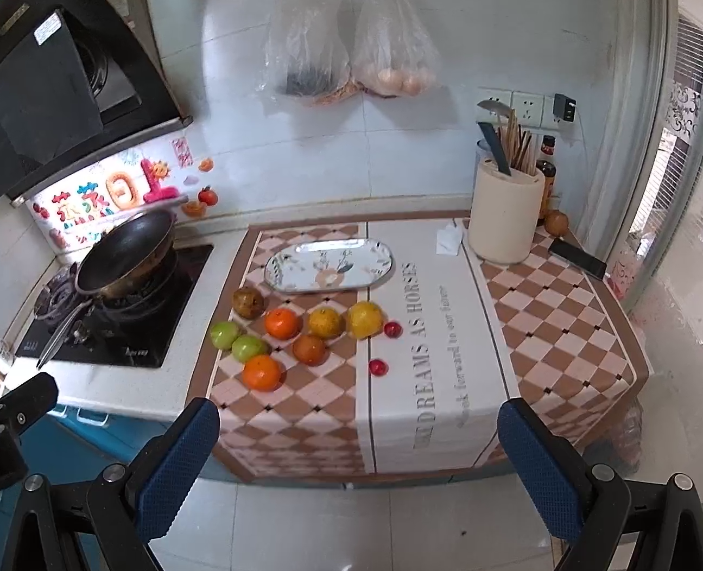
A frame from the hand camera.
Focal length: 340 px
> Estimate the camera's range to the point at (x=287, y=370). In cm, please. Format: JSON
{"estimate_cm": 56.1}
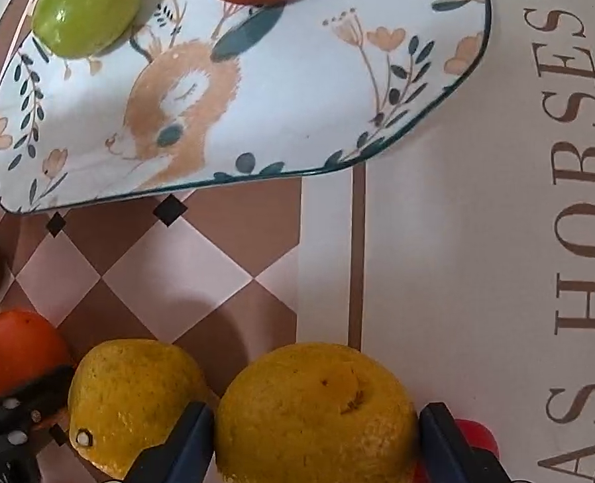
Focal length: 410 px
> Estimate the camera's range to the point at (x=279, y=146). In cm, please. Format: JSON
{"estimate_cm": 14.5}
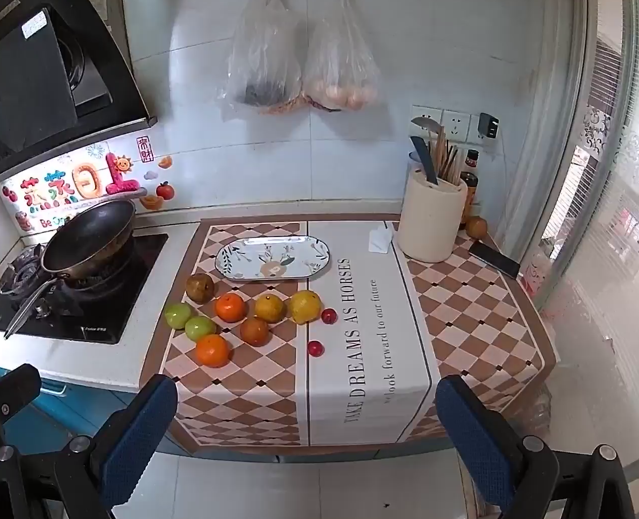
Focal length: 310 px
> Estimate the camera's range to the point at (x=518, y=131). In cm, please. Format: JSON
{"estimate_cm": 74.0}
